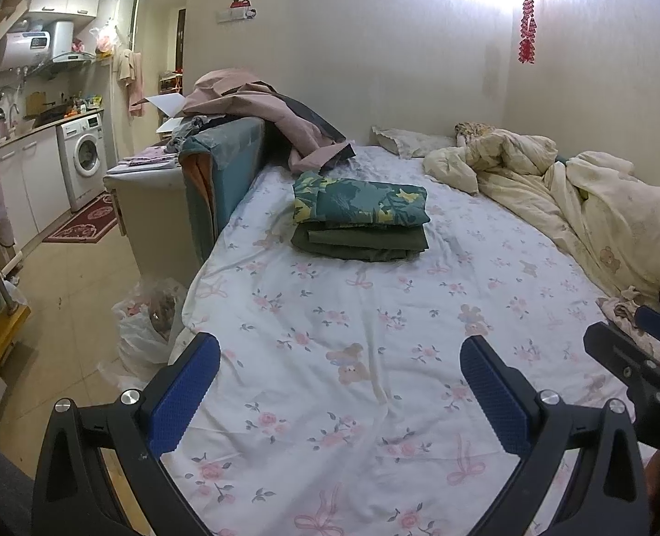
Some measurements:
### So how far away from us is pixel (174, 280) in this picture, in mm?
829 mm

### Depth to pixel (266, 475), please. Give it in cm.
21.4 cm

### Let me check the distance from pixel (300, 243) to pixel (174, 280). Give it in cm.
53.5 cm

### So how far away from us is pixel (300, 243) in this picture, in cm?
55.2 cm

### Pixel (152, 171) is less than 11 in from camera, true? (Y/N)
N

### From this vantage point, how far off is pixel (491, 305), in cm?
45.9 cm

